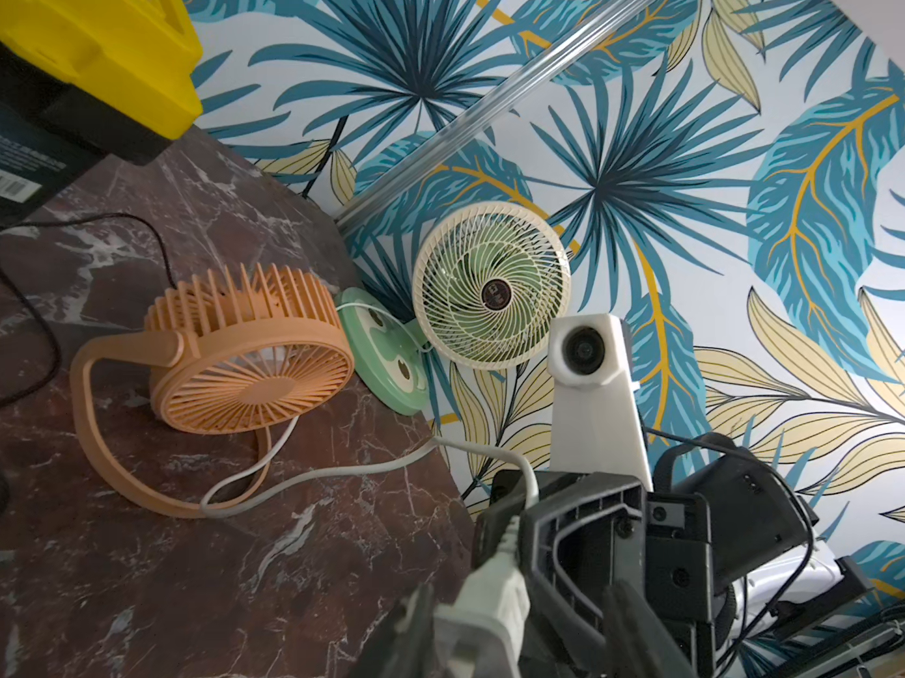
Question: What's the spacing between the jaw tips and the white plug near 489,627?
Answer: 0.3 in, roughly.

